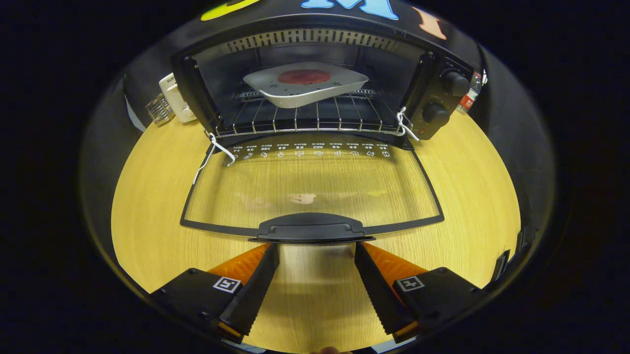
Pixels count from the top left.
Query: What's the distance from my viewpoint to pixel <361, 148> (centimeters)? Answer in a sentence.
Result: The estimated depth of pixel <361, 148> from the camera is 22.0 centimeters.
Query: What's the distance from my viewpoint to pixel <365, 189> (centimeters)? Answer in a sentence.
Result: The estimated depth of pixel <365, 189> from the camera is 18.1 centimeters.
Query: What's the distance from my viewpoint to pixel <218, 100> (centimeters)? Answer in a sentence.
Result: The estimated depth of pixel <218, 100> from the camera is 15.7 centimeters.
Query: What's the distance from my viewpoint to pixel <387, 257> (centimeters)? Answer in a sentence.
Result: The estimated depth of pixel <387, 257> from the camera is 10.1 centimeters.
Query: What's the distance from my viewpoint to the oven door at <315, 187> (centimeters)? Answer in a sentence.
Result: The estimated depth of the oven door at <315, 187> from the camera is 18.3 centimeters.
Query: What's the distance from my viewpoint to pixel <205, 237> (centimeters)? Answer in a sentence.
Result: The estimated depth of pixel <205, 237> from the camera is 14.4 centimeters.
